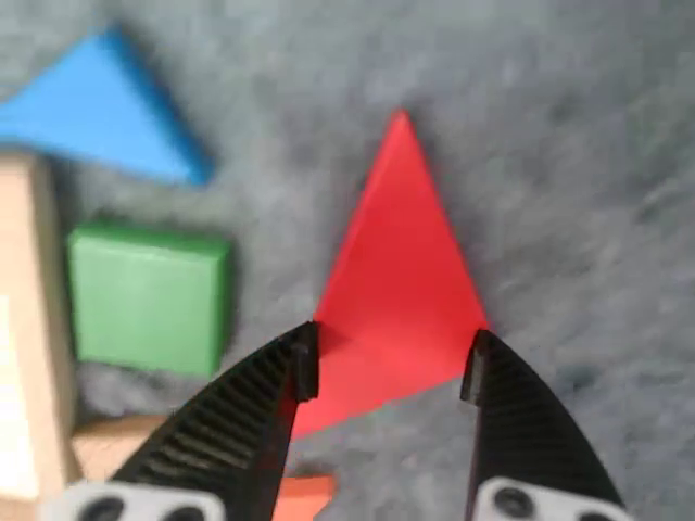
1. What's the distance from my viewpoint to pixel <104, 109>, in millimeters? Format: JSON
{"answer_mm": 99}
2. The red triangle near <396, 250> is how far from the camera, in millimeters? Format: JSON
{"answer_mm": 109}
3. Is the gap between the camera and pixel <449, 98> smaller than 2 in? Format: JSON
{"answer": false}
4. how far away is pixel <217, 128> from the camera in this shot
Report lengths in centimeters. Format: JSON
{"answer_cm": 10.4}
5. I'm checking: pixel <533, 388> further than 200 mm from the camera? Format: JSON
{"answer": false}
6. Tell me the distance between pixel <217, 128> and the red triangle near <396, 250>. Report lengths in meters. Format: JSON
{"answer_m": 0.046}
